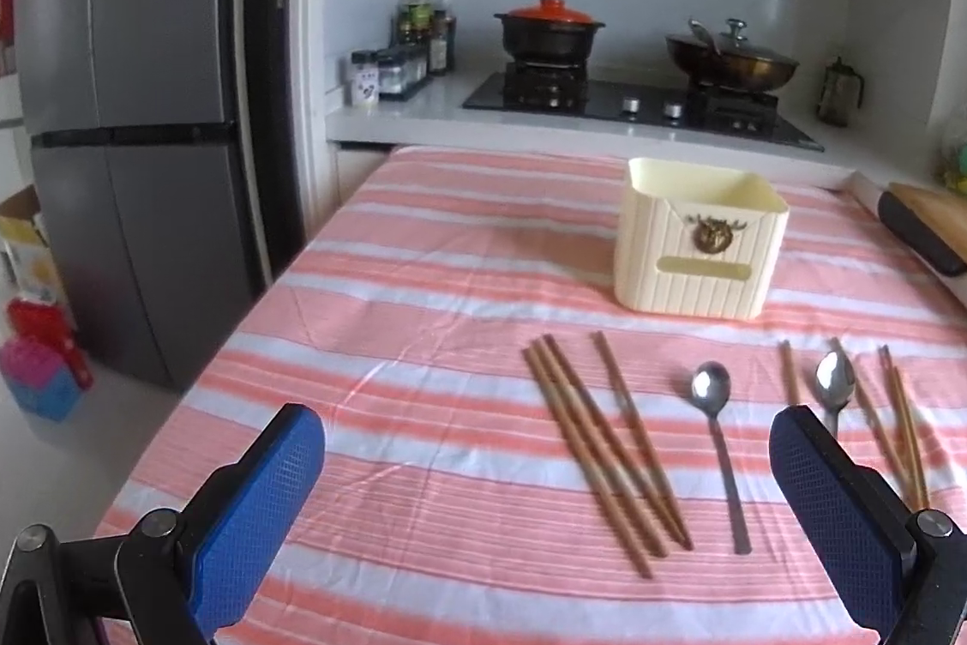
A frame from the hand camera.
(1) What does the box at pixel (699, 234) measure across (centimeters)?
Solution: Roughly 16.3 centimeters
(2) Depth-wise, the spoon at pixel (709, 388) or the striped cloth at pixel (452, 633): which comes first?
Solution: The striped cloth
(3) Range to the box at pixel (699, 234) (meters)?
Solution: Roughly 0.487 meters
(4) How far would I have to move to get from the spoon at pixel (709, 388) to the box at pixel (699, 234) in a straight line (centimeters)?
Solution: Roughly 14.9 centimeters
